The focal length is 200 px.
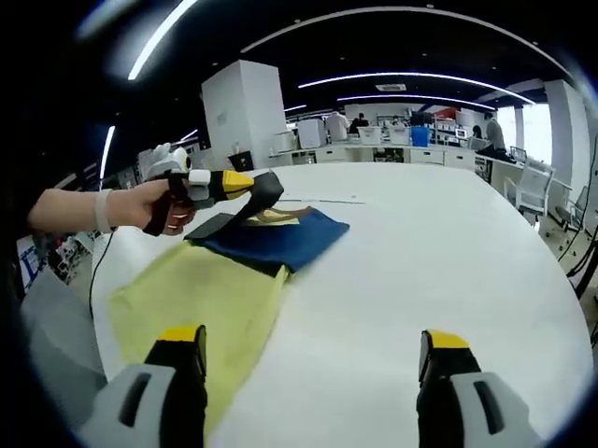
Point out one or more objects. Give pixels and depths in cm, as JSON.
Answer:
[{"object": "yellow-lined collar", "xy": [284, 219], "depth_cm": 40.4}]

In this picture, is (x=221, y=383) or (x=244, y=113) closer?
(x=221, y=383)

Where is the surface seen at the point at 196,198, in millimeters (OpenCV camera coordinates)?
(-159, -54, 240)

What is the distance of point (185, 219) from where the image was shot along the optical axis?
0.885ft

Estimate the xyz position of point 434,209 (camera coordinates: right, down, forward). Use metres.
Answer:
(0.270, -0.059, 0.365)

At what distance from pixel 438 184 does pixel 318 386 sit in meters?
0.645

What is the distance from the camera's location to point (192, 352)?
66mm

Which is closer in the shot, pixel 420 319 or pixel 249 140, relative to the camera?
pixel 420 319

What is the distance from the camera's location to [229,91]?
2241mm

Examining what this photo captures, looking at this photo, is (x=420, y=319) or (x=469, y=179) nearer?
(x=420, y=319)

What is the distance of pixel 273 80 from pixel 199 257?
140.70 inches

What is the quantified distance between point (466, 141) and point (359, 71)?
3055 millimetres

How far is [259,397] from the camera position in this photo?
114mm

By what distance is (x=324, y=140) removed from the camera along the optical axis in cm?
246.5

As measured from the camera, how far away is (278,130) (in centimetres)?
297.2

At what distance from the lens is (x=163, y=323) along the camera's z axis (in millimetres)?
181

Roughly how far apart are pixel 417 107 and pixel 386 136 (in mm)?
4462

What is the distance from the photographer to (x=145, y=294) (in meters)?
0.235
